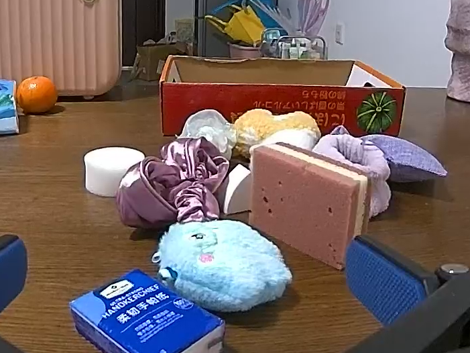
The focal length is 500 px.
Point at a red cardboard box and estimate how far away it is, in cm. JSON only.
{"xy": [352, 95], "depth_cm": 63.8}
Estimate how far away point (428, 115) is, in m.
0.78
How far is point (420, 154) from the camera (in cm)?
47.9
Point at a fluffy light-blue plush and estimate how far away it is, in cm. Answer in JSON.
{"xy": [222, 265], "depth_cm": 29.9}
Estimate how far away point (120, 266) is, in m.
0.36
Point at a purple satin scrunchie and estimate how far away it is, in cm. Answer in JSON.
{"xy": [169, 189], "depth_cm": 41.7}
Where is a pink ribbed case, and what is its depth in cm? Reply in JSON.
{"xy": [17, 19], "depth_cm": 78.2}
